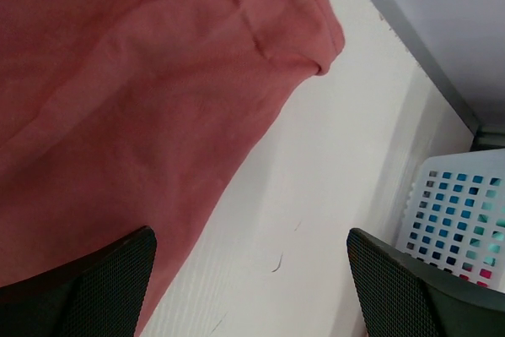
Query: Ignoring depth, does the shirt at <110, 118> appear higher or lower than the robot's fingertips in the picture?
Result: Higher.
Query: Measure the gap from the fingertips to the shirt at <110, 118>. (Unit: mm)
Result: 76 mm.
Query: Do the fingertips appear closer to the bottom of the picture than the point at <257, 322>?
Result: No.
